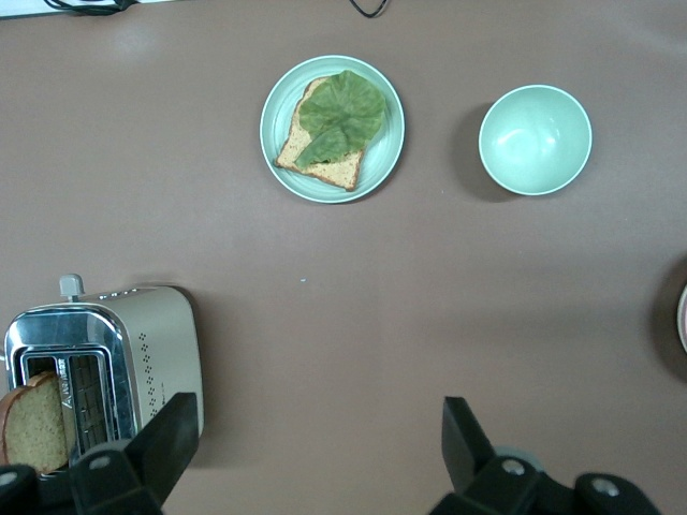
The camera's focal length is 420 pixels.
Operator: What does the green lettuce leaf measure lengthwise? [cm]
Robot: 14.6
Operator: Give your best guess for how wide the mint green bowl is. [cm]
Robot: 13.3
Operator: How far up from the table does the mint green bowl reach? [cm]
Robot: 4.1
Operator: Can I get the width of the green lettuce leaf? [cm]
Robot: 9.7
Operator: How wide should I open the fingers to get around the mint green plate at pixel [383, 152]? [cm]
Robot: 19.9
